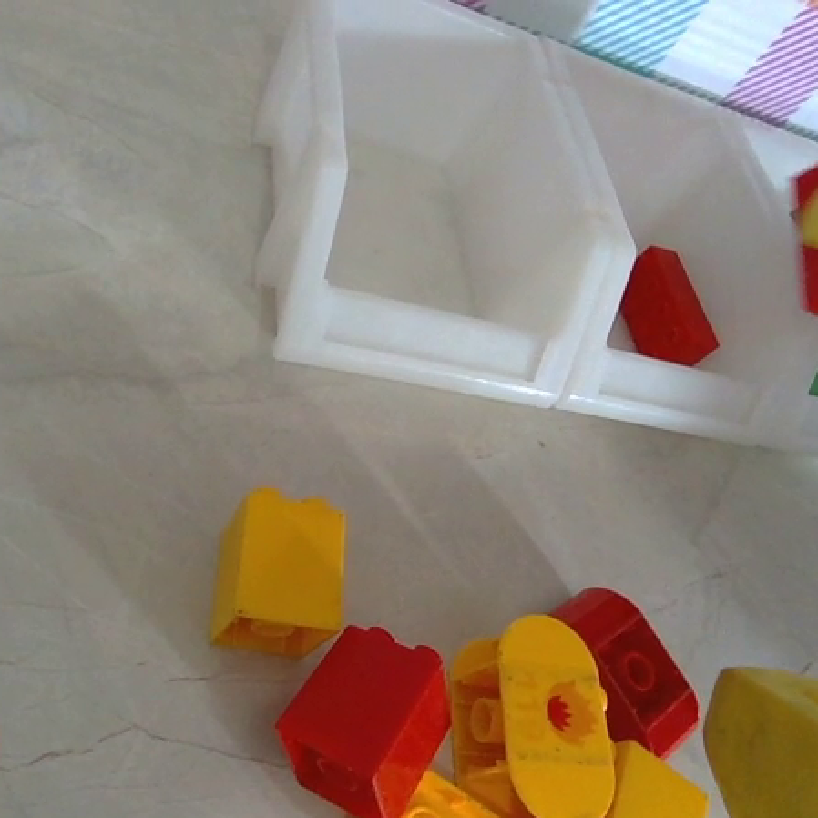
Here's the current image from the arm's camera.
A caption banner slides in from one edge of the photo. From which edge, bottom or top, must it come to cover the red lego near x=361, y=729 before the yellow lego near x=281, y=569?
bottom
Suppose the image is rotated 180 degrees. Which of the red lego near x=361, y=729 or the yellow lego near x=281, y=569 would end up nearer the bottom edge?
the yellow lego
